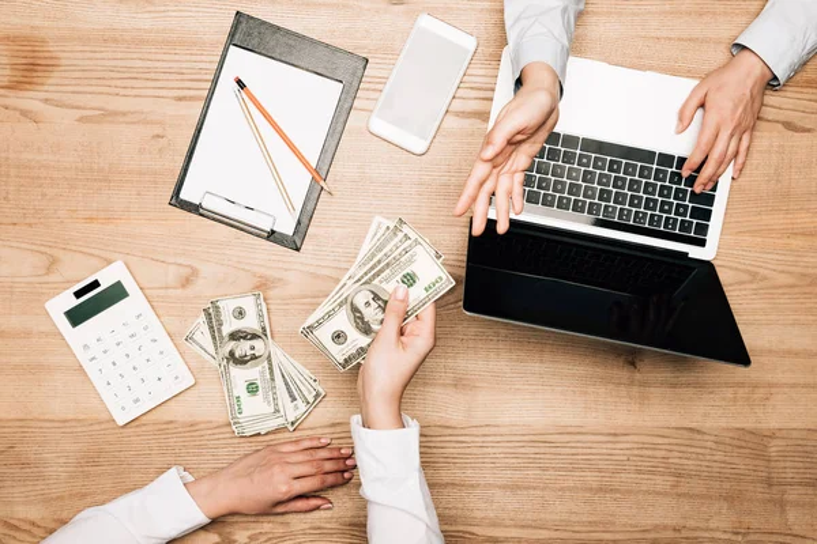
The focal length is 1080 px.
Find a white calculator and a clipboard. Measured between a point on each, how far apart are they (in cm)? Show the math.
White calculator: pixel (120, 343), depth: about 126.5 cm
Clipboard: pixel (293, 104), depth: about 127.3 cm
Gap in the image plane: about 34.8 cm
Depth gap = 127.3 - 126.5 = 0.8 cm
Distance = sqrt(gap in the image plane^2 + depth gap^2) = sqrt(34.8^2 + 0.8^2) = 34.8 cm
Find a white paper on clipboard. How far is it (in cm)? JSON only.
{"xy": [240, 148], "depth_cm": 127.3}
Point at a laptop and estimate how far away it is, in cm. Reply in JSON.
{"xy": [610, 223], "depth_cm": 123.1}
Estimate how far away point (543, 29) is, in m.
1.218
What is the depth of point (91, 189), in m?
1.282
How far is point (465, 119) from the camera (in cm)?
127.3
